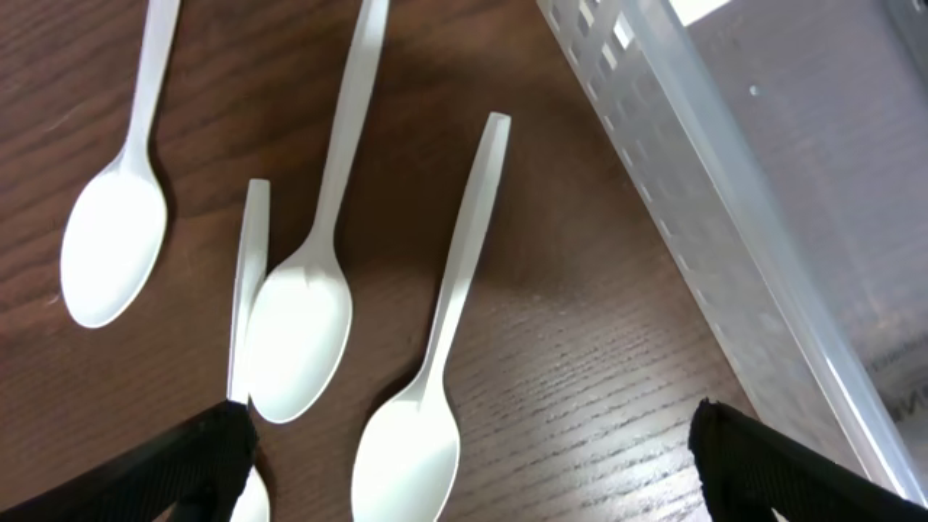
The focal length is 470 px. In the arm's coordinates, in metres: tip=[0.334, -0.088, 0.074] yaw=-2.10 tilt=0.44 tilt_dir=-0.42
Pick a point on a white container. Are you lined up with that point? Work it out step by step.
White container: pixel (756, 94)
Where the gripper would land: (475, 347)
Offset right in the picture ~ 0.101 m
Offset up in the picture ~ 0.094 m
Picture right, in the arm's axes = (cos(yaw), sin(yaw)) = (cos(-2.10), sin(-2.10)) = (-0.505, -0.863)
Picture up, in the arm's axes = (-sin(yaw), cos(yaw)) = (0.863, -0.505)
Move = offset right * picture right + offset up * picture up = 0.101 * (-0.505, -0.863) + 0.094 * (0.863, -0.505) = (0.030, -0.135) m
Target = tip + move = (0.334, -0.088) + (0.030, -0.135) = (0.364, -0.223) m
Distance to move = sqrt(0.030**2 + (-0.135)**2) = 0.138 m
Lined up (within 0.02 m)? 0.138 >= 0.02, so no
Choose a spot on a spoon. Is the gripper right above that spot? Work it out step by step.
Spoon: pixel (408, 458)
Where the gripper would land: (475, 347)
Offset right in the picture ~ -0.024 m
Offset up in the picture ~ -0.040 m
Picture right, in the arm's axes = (cos(yaw), sin(yaw)) = (cos(-2.10), sin(-2.10)) = (-0.505, -0.863)
Picture up, in the arm's axes = (-sin(yaw), cos(yaw)) = (0.863, -0.505)
Move = offset right * picture right + offset up * picture up = -0.024 * (-0.505, -0.863) + (-0.040) * (0.863, -0.505) = (-0.022, 0.041) m
Target = tip + move = (0.334, -0.088) + (-0.022, 0.041) = (0.312, -0.047) m
Distance to move = sqrt((-0.022)**2 + 0.041**2) = 0.047 m
Lined up (within 0.02 m)? 0.047 >= 0.02, so no
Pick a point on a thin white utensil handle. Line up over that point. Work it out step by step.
Thin white utensil handle: pixel (255, 222)
Where the gripper would land: (475, 347)
Offset right in the picture ~ -0.084 m
Offset up in the picture ~ 0.047 m
Picture right, in the arm's axes = (cos(yaw), sin(yaw)) = (cos(-2.10), sin(-2.10)) = (-0.505, -0.863)
Picture up, in the arm's axes = (-sin(yaw), cos(yaw)) = (0.863, -0.505)
Move = offset right * picture right + offset up * picture up = -0.084 * (-0.505, -0.863) + 0.047 * (0.863, -0.505) = (0.083, 0.049) m
Target = tip + move = (0.334, -0.088) + (0.083, 0.049) = (0.417, -0.039) m
Distance to move = sqrt(0.083**2 + 0.049**2) = 0.096 m
Lined up already (within 0.02 m)? 0.096 >= 0.02, so no
